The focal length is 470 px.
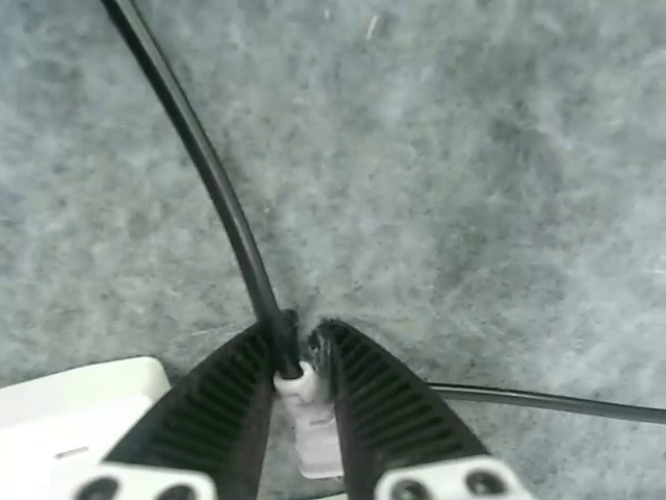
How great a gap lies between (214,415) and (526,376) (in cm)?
8.3

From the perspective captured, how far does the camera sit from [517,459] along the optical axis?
141mm

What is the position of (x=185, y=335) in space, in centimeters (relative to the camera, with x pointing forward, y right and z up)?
(11.0, -3.7, -2.0)

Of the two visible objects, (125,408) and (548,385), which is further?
(548,385)

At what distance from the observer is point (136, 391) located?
10.3 centimetres

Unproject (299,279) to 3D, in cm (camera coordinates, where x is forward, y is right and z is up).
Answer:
(10.8, -1.0, -0.7)

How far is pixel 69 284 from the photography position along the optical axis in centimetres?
10.1

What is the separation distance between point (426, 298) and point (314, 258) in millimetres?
29

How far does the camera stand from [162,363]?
11.2cm

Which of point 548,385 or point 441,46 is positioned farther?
point 548,385

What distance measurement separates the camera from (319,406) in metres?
0.117

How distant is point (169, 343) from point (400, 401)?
55 millimetres

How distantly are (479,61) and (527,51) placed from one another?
10 mm

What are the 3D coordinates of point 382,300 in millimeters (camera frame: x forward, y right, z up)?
(113, 9, -12)

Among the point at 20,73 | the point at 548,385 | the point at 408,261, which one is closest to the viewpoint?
the point at 20,73

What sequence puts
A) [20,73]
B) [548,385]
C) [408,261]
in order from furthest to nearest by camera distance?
[548,385]
[408,261]
[20,73]

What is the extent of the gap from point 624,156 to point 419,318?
5.9 cm

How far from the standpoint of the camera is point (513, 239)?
111mm

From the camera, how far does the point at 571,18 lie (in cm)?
9.3

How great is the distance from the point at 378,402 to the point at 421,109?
0.061 meters

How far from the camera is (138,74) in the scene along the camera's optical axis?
87mm

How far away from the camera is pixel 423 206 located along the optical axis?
0.343 feet
